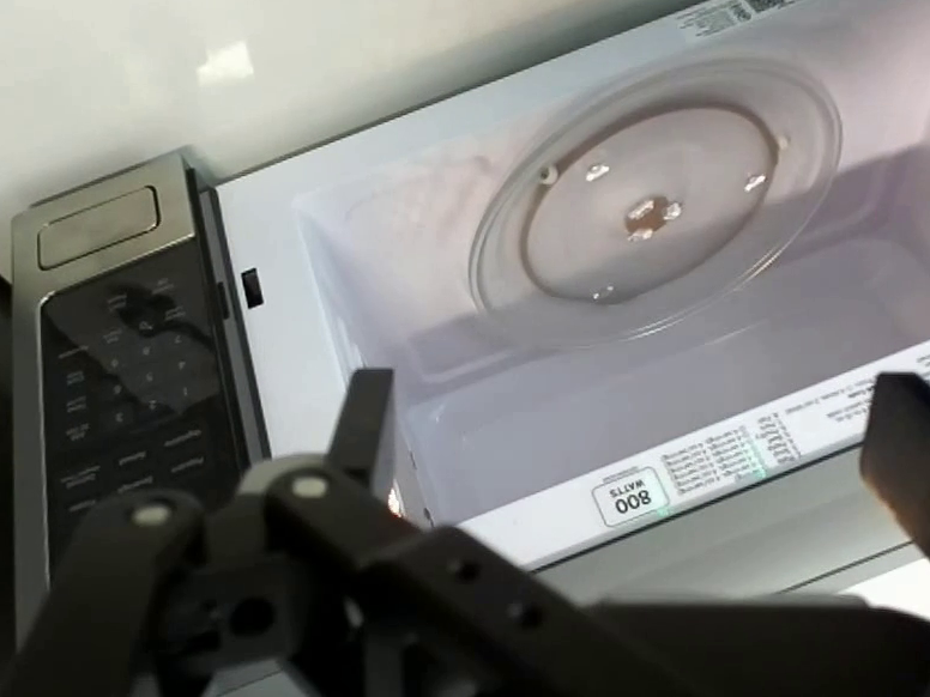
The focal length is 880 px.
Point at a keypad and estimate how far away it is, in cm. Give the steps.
Position in the image: (138, 416)
Edges: (44, 422), (222, 384)
Span in the image = √((222 − 44)² + (422 − 384)²) = 182 px
Actual span ≈ 8.7 cm
Distance = focal length × actual span ÷ span in the image = 880 × 8.7 ÷ 182 = 42.1 cm
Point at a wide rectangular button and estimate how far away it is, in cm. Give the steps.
Position in the image: (122, 218)
Edges: (39, 250), (156, 205)
Span in the image = √((156 − 39)² + (250 − 205)²) = 125 px
Actual span ≈ 6.6 cm
Distance = focal length × actual span ÷ span in the image = 880 × 6.6 ÷ 125 = 46.5 cm
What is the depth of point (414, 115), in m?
0.53
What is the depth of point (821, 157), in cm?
63.5
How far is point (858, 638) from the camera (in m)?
0.09
